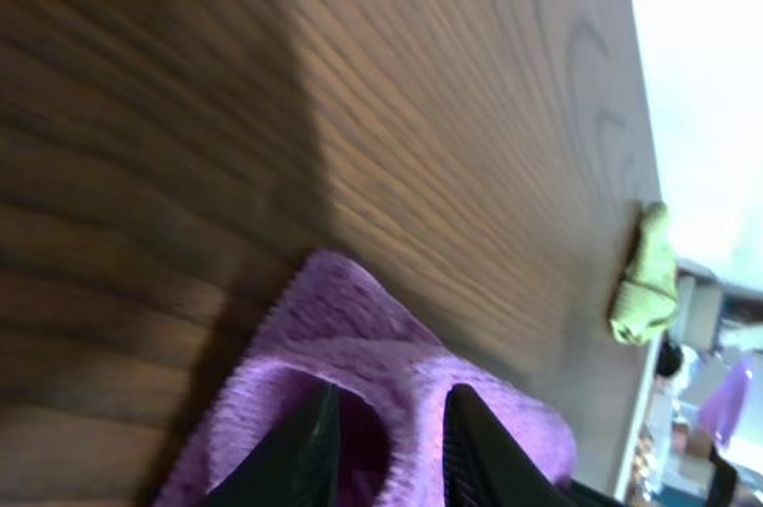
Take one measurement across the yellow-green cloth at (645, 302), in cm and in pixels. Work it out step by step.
Actual size: about 14.3 cm
Edges: (632, 344), (668, 235)
Size in pixels = sqrt((668 - 632)^2 + (344 - 235)^2) = 115 px
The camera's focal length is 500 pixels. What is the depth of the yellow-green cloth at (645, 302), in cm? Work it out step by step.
Depth = focal length * actual size / size in pixels = 500 * 14.3 / 115 = 62.2 cm
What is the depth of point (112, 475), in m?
0.104
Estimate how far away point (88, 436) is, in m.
0.098
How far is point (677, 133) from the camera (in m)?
0.628
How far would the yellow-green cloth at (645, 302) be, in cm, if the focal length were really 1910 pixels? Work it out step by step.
Depth = focal length * actual size / size in pixels = 1910 * 14.3 / 115 = 237.5 cm
